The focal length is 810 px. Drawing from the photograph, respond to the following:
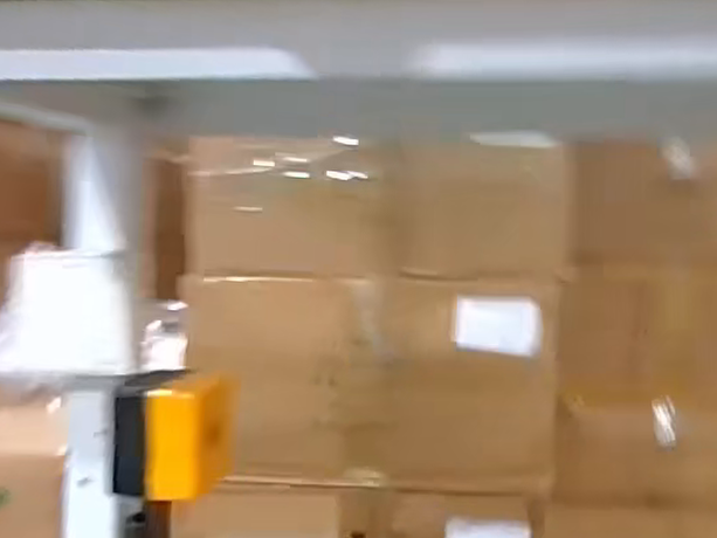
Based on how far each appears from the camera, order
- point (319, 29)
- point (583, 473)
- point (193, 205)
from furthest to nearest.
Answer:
point (583, 473)
point (193, 205)
point (319, 29)

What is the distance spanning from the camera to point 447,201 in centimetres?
105.7

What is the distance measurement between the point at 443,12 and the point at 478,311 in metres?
0.397

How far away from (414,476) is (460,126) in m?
0.476

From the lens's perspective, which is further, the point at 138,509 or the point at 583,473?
the point at 583,473

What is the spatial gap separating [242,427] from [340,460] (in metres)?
0.140

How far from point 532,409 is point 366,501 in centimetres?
25.9

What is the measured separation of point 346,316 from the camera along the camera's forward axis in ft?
3.539

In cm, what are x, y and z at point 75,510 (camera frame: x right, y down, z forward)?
(-20.4, 17.5, 62.8)

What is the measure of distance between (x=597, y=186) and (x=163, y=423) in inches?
48.25

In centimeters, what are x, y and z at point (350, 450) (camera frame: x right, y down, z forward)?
(-0.9, 24.4, 111.8)

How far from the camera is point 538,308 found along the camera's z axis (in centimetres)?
107.1

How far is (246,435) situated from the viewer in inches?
44.36

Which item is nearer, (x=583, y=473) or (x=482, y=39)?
(x=482, y=39)

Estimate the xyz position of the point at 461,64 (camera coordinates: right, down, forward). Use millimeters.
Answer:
(134, -266, 1025)

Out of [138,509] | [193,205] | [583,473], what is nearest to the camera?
[138,509]

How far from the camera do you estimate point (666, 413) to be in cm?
158.9

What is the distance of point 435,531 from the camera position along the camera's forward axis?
3.674 feet

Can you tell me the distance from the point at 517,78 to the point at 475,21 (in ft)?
0.305

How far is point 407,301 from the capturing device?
3.537 ft

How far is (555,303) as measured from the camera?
3.528 ft

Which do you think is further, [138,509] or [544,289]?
[544,289]

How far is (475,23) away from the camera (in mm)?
1007
